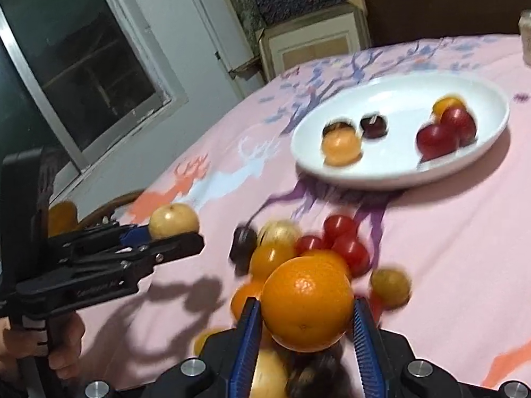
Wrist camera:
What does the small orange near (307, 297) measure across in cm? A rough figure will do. The real width of the small orange near (307, 297) is roughly 3 cm.
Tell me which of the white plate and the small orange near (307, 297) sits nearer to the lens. Of the white plate and the small orange near (307, 297), the camera is closer to the small orange.
